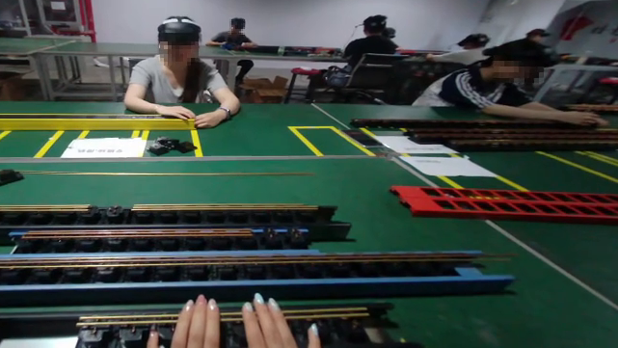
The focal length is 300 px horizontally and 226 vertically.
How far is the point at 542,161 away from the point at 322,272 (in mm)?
1082

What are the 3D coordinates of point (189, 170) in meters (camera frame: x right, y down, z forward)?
(-0.312, -0.003, 0.784)

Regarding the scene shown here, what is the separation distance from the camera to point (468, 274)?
0.646 m

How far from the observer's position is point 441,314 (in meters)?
0.590

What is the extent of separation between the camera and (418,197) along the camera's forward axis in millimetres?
865

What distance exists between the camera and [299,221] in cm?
62.6

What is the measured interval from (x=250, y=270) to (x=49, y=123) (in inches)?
36.05

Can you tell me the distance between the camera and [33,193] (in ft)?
1.788

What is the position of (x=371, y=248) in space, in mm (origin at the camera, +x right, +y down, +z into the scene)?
(102, 177, 678)

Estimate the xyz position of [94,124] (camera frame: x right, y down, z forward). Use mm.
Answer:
(-709, -207, 851)

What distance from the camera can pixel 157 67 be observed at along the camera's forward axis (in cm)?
120.2

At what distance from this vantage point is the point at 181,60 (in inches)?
44.86

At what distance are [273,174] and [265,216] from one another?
27.0 cm

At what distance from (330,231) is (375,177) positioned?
0.358m

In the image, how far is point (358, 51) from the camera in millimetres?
3657

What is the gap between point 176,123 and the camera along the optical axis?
3.113 feet

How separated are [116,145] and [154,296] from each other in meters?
0.641
